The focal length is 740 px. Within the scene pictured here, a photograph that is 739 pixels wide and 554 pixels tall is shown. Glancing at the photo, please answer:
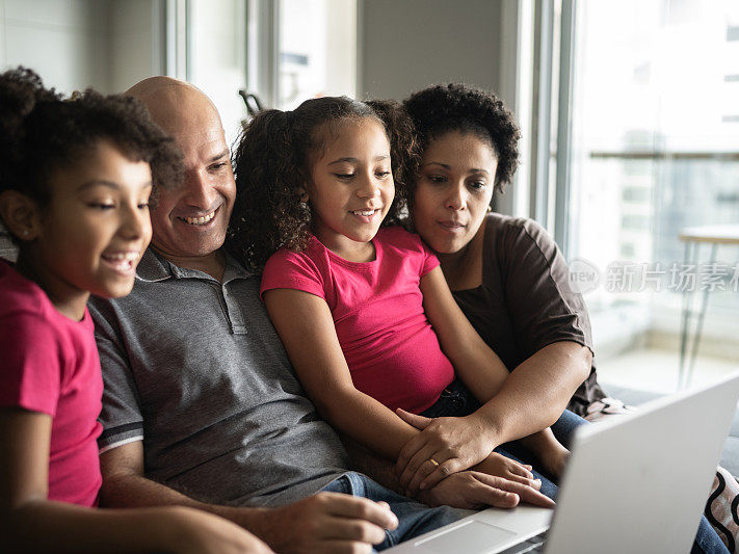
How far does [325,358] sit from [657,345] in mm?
2909

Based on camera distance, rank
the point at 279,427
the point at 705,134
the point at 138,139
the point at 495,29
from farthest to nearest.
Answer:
the point at 705,134
the point at 495,29
the point at 279,427
the point at 138,139

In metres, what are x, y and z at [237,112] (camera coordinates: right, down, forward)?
(-0.68, -0.85, 3.87)

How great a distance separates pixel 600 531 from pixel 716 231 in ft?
9.26

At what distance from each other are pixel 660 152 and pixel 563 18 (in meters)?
0.88

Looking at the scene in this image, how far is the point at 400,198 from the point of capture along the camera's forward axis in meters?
1.54

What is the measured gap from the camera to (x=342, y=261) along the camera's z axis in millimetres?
1383

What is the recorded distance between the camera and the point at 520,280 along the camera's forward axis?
155 centimetres

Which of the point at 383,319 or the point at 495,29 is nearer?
the point at 383,319

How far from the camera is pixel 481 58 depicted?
8.26 ft

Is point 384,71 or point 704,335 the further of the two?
point 704,335

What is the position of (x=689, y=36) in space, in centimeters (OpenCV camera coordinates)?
(127, -95, 292)

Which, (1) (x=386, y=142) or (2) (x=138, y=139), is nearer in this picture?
(2) (x=138, y=139)

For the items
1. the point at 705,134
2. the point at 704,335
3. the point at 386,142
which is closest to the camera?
the point at 386,142

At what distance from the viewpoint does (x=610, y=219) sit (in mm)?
3024

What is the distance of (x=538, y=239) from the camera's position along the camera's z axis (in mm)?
1603

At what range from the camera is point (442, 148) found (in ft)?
4.98

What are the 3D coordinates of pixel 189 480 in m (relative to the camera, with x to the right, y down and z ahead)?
(-0.27, 0.30, 1.12)

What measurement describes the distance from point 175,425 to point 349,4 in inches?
116

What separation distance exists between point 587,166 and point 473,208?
1.59 metres

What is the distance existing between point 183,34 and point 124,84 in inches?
19.1

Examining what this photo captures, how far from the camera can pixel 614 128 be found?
2958 mm

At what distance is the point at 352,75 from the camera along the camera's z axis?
3.57 meters
